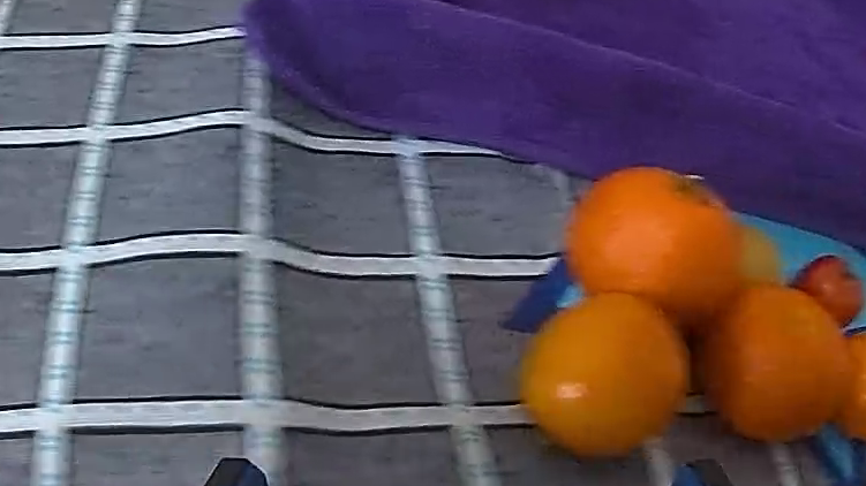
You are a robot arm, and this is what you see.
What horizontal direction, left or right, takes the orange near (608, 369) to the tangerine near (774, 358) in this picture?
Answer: right
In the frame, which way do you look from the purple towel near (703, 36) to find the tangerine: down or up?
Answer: down
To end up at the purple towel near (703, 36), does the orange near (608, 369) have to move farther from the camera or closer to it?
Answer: farther
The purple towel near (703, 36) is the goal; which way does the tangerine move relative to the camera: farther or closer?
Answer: farther
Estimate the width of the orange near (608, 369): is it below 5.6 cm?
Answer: yes
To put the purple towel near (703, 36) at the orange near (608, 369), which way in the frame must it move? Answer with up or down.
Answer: down
